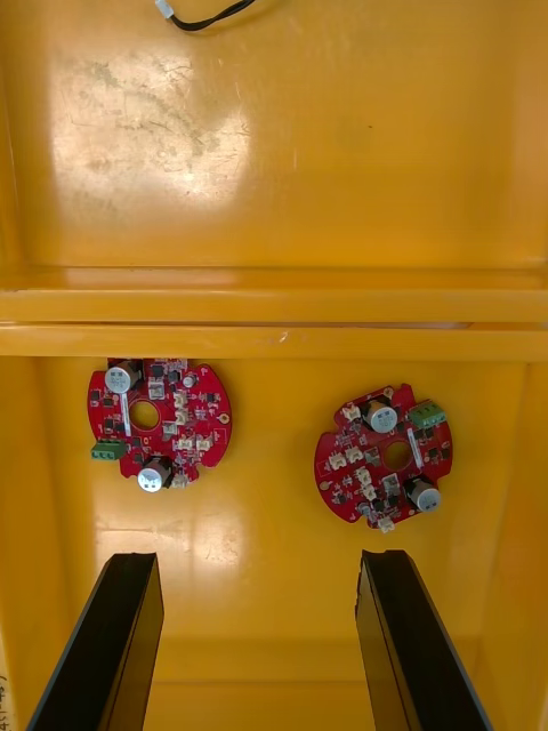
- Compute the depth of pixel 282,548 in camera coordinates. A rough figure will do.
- Approx. 31 cm
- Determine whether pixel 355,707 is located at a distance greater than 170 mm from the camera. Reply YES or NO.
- YES
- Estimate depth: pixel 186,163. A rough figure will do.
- Approx. 24 cm
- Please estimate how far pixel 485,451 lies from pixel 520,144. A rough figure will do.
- Approx. 18 cm
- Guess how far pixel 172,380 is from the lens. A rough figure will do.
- Approx. 26 cm
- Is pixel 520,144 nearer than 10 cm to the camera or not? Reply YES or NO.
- NO
